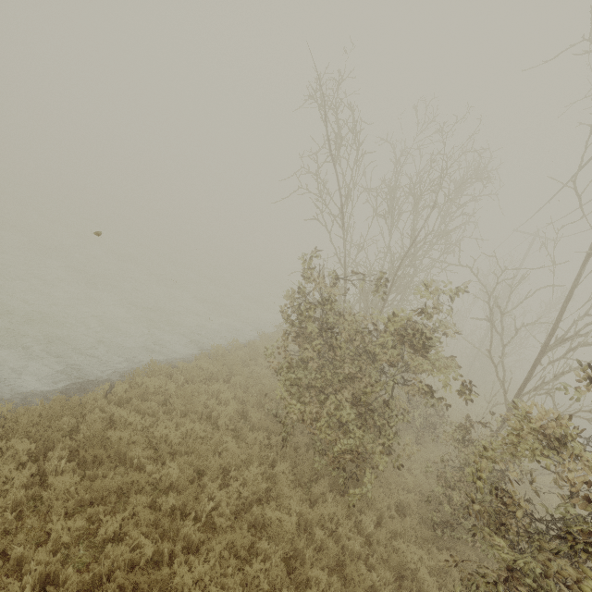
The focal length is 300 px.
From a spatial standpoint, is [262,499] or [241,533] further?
[262,499]

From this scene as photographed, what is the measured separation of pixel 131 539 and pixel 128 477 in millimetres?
1348

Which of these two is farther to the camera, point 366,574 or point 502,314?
point 502,314

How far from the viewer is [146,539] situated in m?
4.86

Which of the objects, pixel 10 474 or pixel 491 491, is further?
pixel 10 474

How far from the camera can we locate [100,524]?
5223 millimetres

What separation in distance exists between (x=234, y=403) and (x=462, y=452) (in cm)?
629

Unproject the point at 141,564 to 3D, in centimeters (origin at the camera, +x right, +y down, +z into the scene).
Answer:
(-235, 411, 452)

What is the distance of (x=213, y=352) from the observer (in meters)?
12.1

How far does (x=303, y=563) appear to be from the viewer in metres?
5.76

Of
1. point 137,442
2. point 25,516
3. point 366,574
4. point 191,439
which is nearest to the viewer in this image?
point 25,516

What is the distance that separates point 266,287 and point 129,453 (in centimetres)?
2670

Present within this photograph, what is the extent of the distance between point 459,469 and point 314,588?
4551 mm

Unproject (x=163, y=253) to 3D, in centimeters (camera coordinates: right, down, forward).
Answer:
(-1403, -445, 3128)

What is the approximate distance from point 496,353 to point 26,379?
24724 mm

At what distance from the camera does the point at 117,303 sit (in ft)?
51.4

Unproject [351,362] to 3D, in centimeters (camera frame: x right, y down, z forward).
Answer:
(138, 163, 731)

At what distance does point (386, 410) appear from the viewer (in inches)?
298

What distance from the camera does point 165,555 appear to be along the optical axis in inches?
194

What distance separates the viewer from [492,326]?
29.0ft

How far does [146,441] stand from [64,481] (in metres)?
1.75

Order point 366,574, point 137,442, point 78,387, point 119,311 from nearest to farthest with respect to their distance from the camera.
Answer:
point 366,574
point 137,442
point 78,387
point 119,311

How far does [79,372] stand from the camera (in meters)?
9.03
